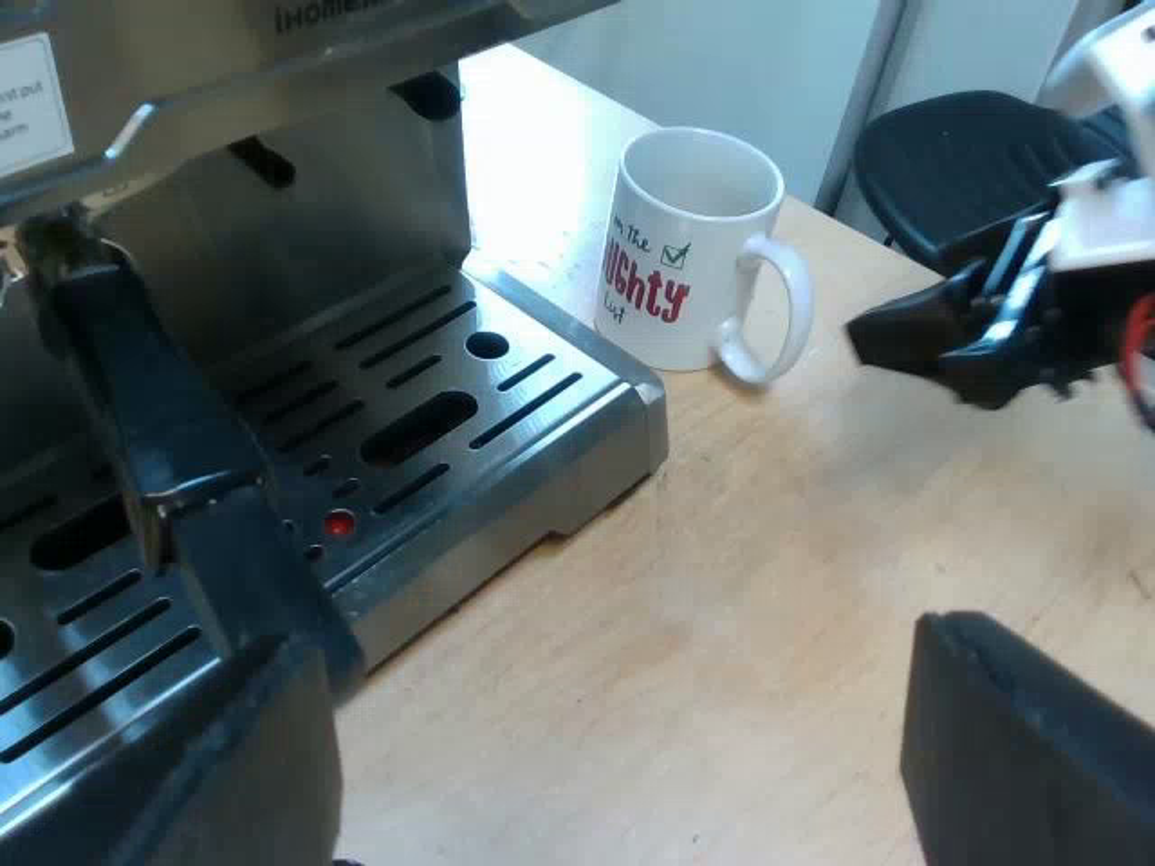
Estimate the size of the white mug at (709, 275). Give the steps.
Physical size: about 11.7 cm
Edge pixels: (694, 369), (733, 138)
Size in the image = sqrt((733 - 694)^2 + (369 - 138)^2) = 234 px
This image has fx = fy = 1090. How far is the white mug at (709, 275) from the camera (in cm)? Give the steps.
Distance = focal length * physical size / size in the image = 1090 * 11.7 / 234 = 54.5 cm
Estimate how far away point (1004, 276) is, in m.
0.409
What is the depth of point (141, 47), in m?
0.211
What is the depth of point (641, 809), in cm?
38.8
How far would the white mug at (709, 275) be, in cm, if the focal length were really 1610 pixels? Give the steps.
Distance = focal length * physical size / size in the image = 1610 * 11.7 / 234 = 80.5 cm
